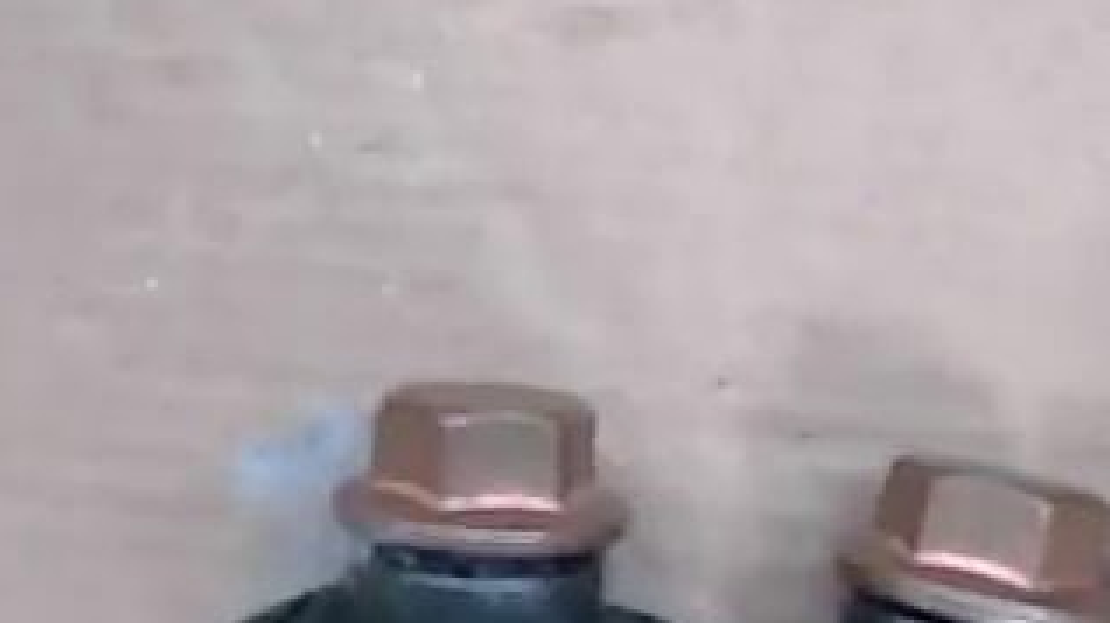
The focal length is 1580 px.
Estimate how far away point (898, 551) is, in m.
0.11
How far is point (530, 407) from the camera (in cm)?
11.3
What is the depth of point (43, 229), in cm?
14.0
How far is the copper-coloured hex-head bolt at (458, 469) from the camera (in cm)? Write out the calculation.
Physical size ~ 1.6 cm
Edge pixels: (369, 469), (597, 469)
Apparent size = 597 - 369 = 228 px
Depth = focal length * physical size / apparent size = 1580 * 1.6 / 228 = 11.1 cm
